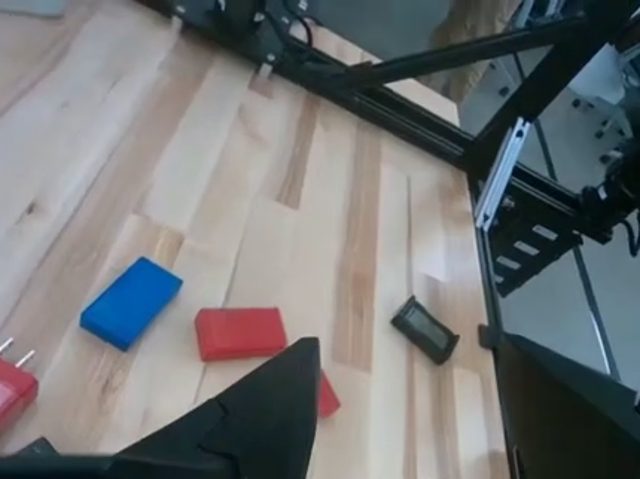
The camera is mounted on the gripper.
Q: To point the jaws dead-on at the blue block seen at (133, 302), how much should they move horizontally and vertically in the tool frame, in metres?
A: 0.170 m left, 0.073 m down
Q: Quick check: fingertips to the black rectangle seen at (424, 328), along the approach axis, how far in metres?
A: 0.310 m
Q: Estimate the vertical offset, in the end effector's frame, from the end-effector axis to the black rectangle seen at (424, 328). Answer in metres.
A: 0.147 m down
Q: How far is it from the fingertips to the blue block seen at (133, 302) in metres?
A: 0.270 m
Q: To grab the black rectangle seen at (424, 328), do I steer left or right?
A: right
